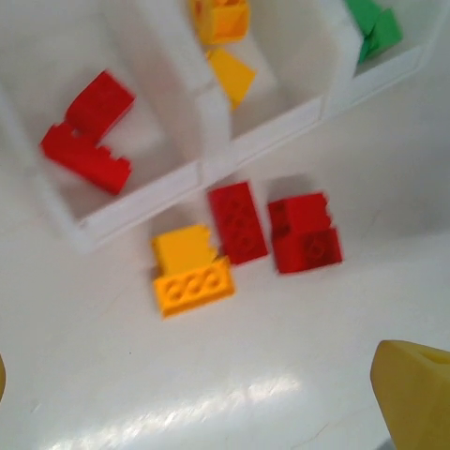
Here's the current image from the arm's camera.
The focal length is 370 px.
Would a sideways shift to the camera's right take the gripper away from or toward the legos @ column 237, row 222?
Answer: toward
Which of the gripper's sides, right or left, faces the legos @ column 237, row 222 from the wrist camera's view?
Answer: right
